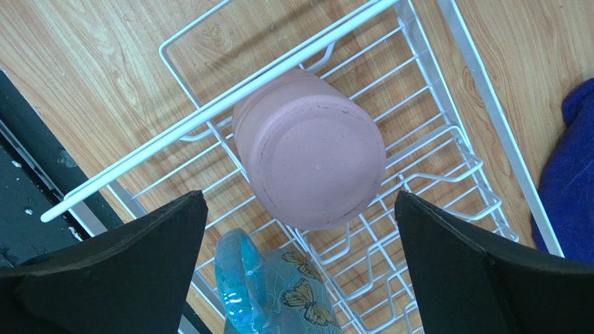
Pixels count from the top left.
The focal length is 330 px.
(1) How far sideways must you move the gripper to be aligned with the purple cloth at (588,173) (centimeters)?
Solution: 30.8 cm right
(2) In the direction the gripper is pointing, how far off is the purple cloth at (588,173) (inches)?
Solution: 5.2 in
